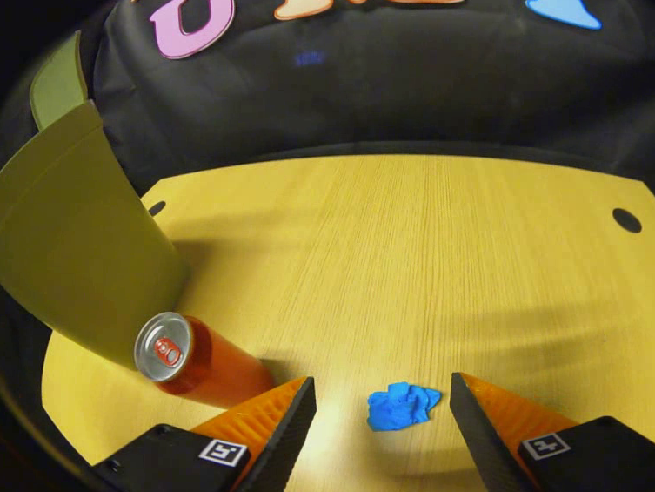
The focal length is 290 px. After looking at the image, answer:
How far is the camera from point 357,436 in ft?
0.49

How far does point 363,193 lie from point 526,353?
0.27m

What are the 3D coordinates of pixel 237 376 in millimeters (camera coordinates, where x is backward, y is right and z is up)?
(-152, -58, -86)

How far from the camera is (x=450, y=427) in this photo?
0.453 feet

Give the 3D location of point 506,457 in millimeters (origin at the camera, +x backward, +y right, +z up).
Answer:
(-51, 52, -73)

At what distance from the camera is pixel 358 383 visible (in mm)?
179

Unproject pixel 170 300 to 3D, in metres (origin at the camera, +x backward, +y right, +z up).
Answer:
(-0.269, -0.171, -0.059)

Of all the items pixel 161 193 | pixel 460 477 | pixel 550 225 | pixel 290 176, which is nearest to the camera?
pixel 460 477

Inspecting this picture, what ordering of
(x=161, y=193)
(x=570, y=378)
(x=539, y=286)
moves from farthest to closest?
(x=161, y=193) > (x=539, y=286) > (x=570, y=378)

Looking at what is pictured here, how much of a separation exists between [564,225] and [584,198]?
3.49 inches

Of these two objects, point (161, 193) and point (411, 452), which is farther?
point (161, 193)

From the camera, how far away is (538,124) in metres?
0.41

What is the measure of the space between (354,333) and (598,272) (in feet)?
0.80

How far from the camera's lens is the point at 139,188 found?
0.76 meters

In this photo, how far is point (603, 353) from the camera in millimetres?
132

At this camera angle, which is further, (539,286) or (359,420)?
(539,286)

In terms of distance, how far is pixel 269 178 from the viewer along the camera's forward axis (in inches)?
16.95

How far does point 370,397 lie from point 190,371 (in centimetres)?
11.8

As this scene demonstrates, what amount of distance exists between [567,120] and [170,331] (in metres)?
0.70

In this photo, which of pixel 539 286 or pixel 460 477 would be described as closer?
pixel 460 477

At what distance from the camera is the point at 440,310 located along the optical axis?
20.6 centimetres

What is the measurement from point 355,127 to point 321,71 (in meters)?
0.15

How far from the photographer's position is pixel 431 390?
157mm
